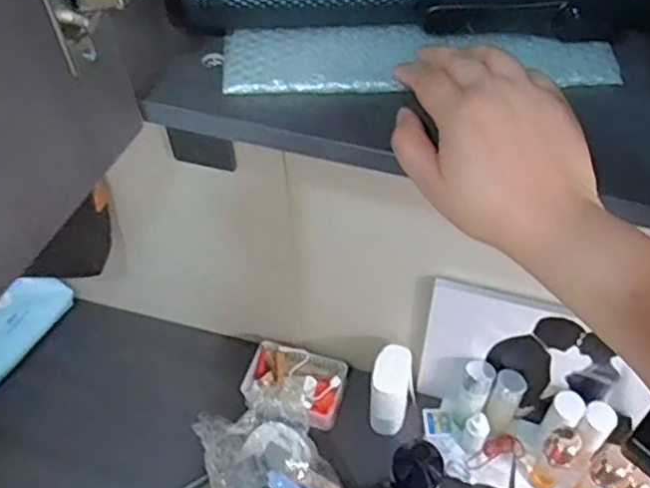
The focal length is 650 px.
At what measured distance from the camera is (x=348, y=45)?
43.0cm

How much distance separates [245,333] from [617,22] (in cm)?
91.5

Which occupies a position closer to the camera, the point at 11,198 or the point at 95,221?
the point at 11,198

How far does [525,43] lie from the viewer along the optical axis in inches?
16.62

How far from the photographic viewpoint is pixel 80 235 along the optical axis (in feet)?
3.268

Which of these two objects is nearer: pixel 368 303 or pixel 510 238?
pixel 510 238

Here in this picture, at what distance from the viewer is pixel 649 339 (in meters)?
0.283

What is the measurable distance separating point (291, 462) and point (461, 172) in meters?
0.694

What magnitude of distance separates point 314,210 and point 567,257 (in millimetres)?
631

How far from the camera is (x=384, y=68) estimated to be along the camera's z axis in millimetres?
415

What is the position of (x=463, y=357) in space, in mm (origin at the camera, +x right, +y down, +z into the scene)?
(219, 179, 1027)

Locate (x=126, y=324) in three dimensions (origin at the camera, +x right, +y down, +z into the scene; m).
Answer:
(-0.377, 0.152, 1.286)

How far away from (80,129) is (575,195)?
0.272 metres

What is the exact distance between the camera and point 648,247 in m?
0.314

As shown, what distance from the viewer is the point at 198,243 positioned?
104.5 cm

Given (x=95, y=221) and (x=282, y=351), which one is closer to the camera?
(x=95, y=221)

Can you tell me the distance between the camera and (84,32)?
1.138 feet

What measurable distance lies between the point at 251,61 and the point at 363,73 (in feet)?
0.243

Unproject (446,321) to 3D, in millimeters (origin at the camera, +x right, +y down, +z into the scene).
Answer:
(189, 120, 1008)

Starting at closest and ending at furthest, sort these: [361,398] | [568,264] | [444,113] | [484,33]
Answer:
[568,264]
[444,113]
[484,33]
[361,398]

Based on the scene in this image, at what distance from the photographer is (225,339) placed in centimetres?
129.3

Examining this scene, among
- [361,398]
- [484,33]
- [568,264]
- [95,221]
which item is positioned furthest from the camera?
[361,398]

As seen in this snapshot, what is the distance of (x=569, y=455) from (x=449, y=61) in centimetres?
79.6
